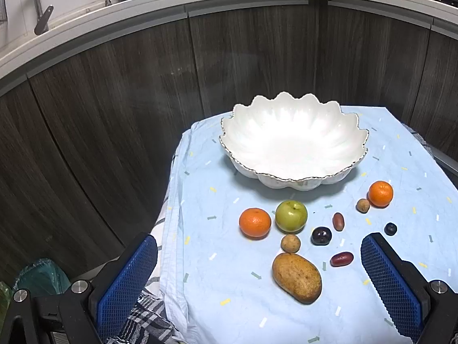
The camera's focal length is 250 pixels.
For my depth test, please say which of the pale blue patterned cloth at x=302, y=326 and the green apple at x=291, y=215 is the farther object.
The green apple

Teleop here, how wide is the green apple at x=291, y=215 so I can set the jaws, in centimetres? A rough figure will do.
About 5 cm

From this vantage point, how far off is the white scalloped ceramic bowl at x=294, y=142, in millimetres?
About 526 mm

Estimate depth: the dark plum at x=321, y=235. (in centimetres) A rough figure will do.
About 33 cm

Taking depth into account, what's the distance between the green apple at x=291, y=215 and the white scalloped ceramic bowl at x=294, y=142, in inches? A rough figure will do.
About 9 in

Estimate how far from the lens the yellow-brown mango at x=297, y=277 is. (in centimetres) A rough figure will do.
About 27 cm

